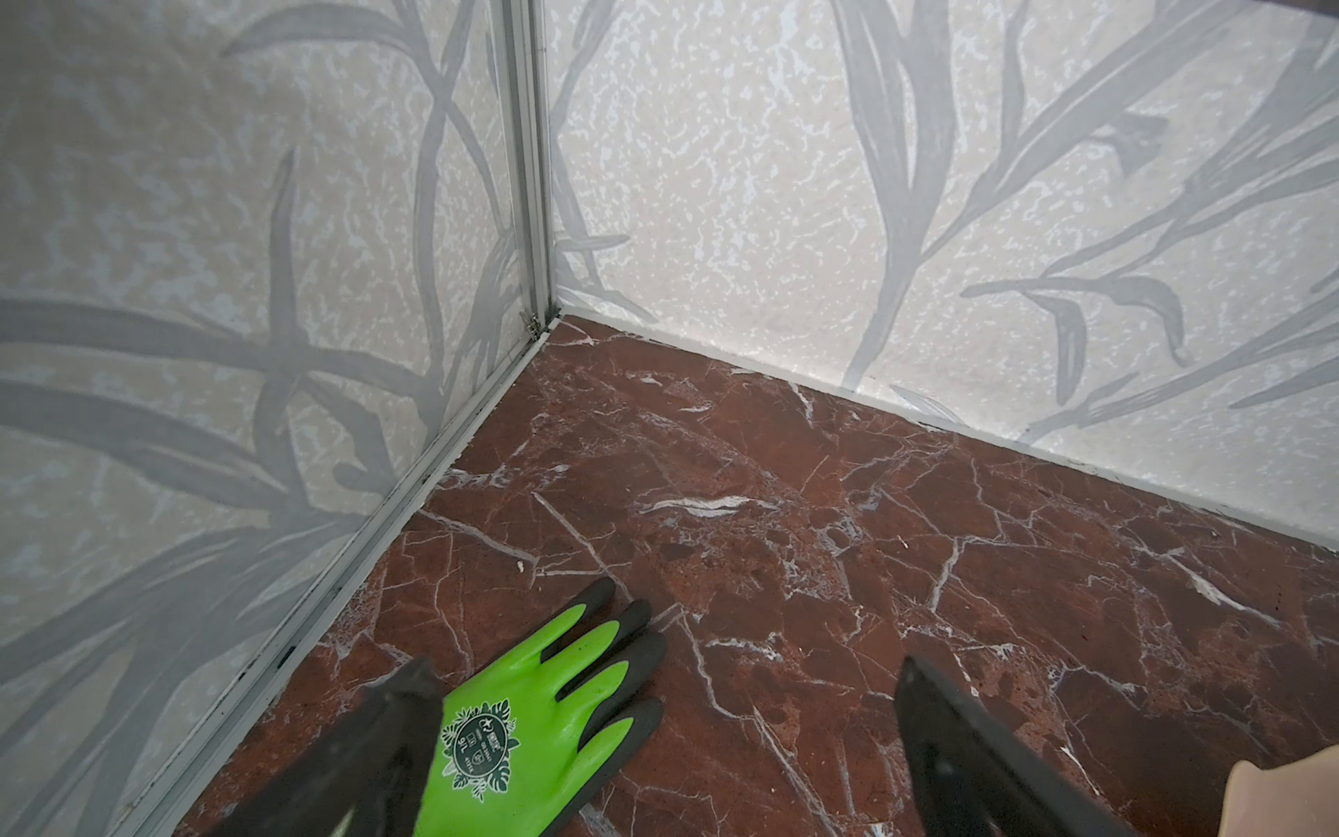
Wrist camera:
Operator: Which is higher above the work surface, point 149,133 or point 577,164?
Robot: Point 149,133.
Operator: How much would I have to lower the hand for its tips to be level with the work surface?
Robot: 24.2 cm.
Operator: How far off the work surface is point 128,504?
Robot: 10.5 cm.
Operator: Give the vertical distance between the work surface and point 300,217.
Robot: 18.6 cm.
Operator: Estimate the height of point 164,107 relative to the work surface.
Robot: 25.1 cm.
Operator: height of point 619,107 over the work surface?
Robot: 20.5 cm.
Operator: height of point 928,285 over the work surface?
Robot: 12.2 cm.
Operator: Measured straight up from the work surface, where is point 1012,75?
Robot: 28.4 cm.
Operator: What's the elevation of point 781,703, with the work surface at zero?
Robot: 0.0 cm.
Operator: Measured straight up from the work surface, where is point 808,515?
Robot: 0.0 cm.
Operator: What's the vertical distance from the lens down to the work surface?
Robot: 34.5 cm.
